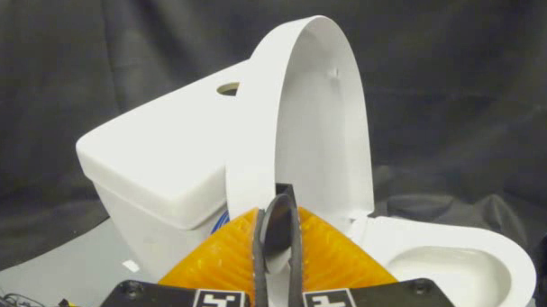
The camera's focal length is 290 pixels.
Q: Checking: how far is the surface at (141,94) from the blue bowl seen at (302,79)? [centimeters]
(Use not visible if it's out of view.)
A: not visible
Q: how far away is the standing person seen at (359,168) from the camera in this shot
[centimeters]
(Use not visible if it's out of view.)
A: not visible
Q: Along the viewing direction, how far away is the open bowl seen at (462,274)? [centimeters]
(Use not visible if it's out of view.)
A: roughly 45.5 cm
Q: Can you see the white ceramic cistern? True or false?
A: true
